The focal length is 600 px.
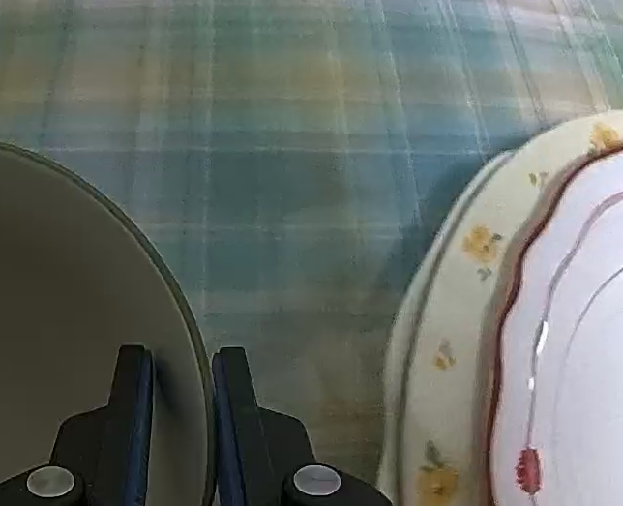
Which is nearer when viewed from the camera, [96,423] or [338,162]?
[96,423]

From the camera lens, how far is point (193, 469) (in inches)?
3.94

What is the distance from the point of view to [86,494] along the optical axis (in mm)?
75

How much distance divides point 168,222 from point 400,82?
0.107 m

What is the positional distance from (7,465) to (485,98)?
216 millimetres

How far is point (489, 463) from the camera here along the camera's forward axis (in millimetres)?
136

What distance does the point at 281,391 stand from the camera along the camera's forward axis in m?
0.182

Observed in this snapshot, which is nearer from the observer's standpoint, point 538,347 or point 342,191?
point 538,347

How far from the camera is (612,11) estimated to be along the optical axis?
269mm

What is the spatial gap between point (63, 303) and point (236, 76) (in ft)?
0.413

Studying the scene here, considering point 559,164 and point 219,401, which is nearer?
point 219,401

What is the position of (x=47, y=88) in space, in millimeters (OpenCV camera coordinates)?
(-101, -64, 209)

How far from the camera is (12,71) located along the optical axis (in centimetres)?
20.9

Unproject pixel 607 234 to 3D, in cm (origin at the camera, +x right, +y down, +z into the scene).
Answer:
(9.2, -0.4, 16.9)

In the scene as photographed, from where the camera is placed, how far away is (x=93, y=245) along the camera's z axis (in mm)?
118

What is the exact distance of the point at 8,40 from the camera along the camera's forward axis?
0.215 meters

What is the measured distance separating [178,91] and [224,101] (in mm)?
18

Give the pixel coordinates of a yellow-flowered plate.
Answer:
[453,316]
